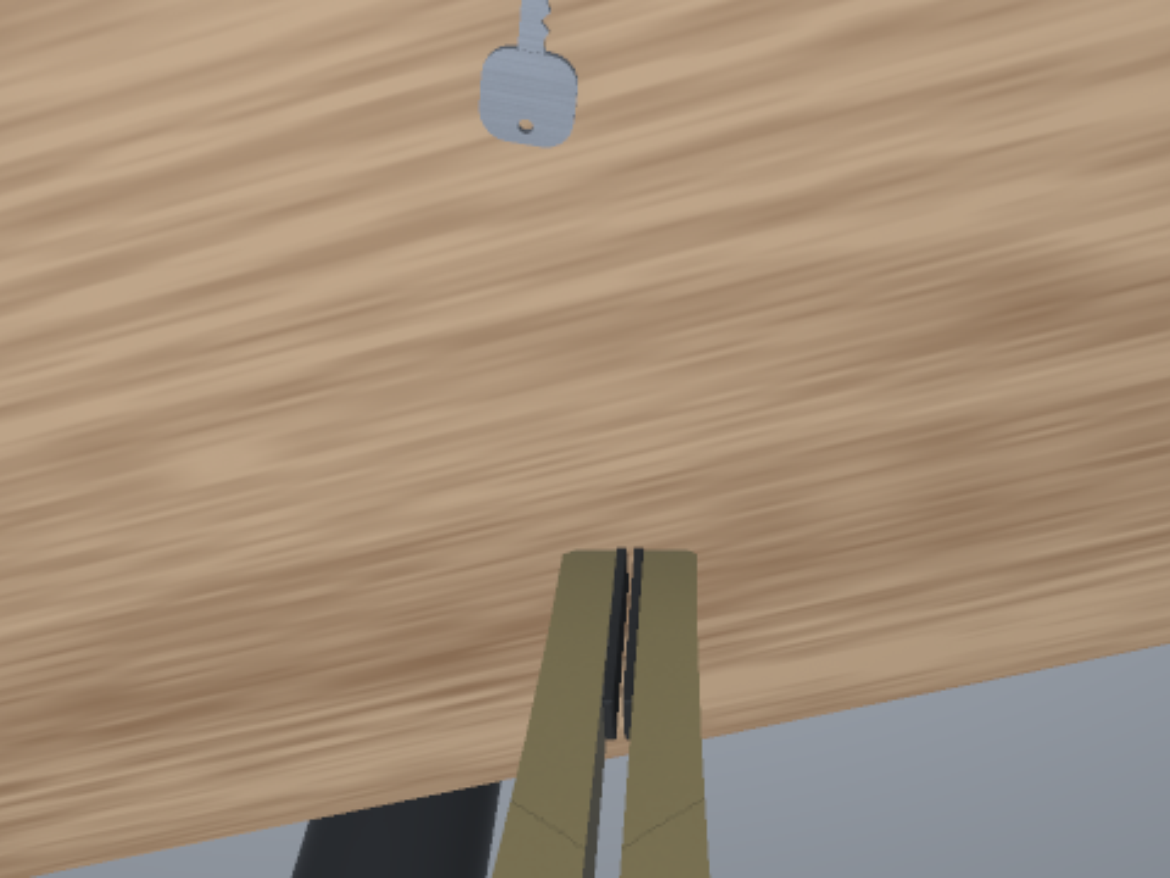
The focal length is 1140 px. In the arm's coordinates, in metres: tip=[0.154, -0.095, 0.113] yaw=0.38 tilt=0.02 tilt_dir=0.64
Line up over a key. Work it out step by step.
Key: pixel (530, 86)
Going straight down, the gripper lands at: (656, 94)
Error right in the picture: about -0.032 m
Error up in the picture: about 0.003 m
Picture right, in the arm's axes = (cos(yaw), sin(yaw)) = (cos(0.38), sin(0.38)) = (0.929, 0.371)
Picture up, in the arm's axes = (-sin(yaw), cos(yaw)) = (-0.371, 0.929)
Move = error right * picture right + error up * picture up = -0.032 * (0.929, 0.371) + 0.003 * (-0.371, 0.929) = (-0.031, -0.009) m
Goal = tip + move = (0.154, -0.095) + (-0.031, -0.009) = (0.123, -0.104) m
Length of the move = sqrt((-0.031)^2 + (-0.009)^2) = 0.032 m
Already lined up (within 0.02 m)? 0.032 >= 0.02, so no
